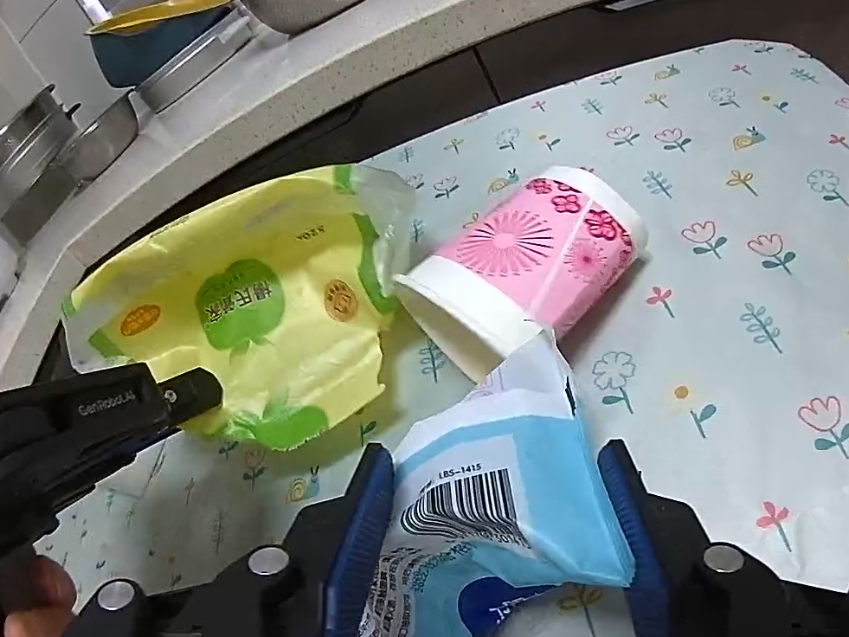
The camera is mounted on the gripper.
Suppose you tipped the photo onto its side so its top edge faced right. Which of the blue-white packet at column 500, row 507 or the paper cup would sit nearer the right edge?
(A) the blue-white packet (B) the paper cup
(B)

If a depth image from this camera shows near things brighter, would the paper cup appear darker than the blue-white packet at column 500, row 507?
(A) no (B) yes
(B)

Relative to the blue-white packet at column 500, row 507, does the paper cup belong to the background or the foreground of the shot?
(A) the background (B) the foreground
(A)

